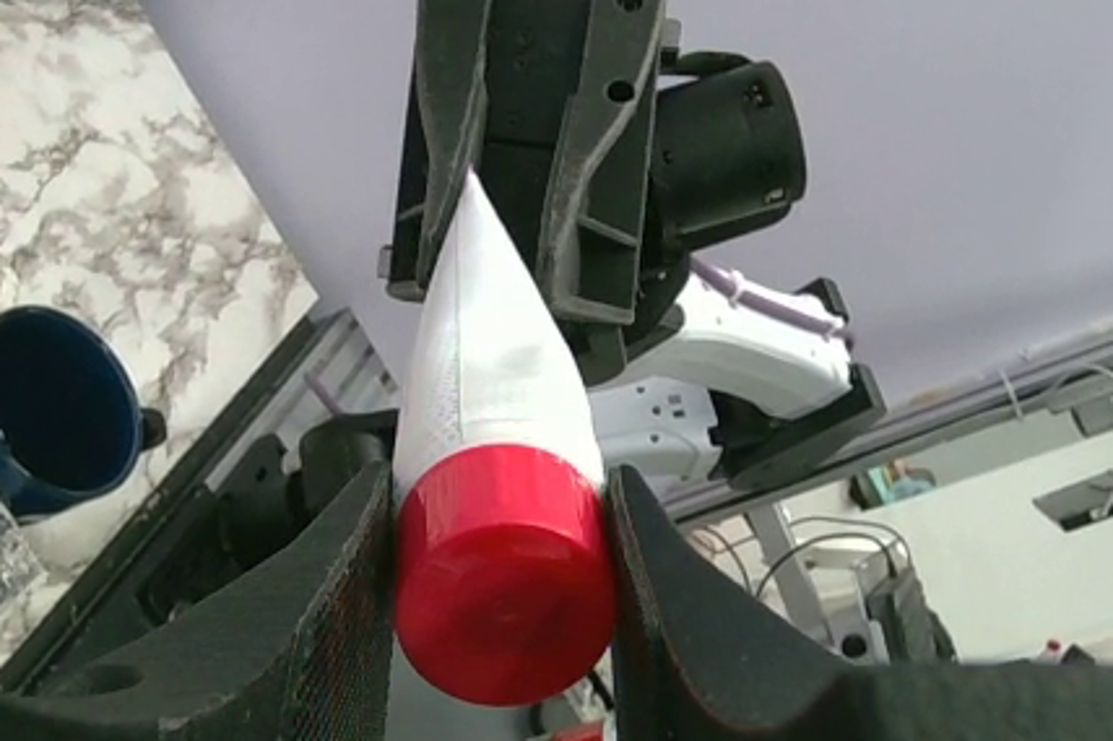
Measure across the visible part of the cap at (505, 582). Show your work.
Physical span ≈ 3.2 cm
Endpoints: (505, 445), (505, 705)
Apparent span = 705 − 445 = 260 px
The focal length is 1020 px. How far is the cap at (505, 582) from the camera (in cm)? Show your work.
Distance from the camera = focal length × physical span ÷ apparent span = 1020 × 3.2 ÷ 260 = 12.6 cm
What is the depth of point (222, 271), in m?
0.798
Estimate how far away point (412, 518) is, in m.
0.127
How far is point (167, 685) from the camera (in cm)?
7.1
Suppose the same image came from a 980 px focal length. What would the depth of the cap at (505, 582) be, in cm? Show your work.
Distance from the camera = focal length × physical span ÷ apparent span = 980 × 3.2 ÷ 260 = 12.1 cm
